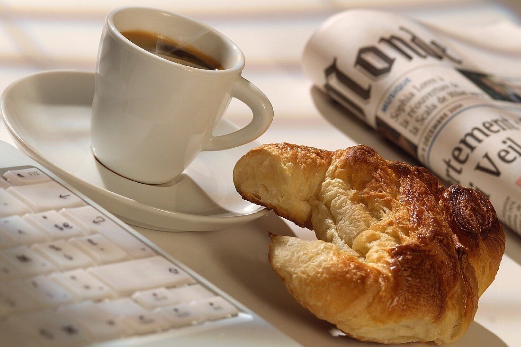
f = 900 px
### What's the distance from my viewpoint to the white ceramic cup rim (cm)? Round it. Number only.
39

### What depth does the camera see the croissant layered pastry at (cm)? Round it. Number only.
37

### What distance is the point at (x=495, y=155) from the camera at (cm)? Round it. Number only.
52

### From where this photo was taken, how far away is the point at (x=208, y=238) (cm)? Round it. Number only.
41

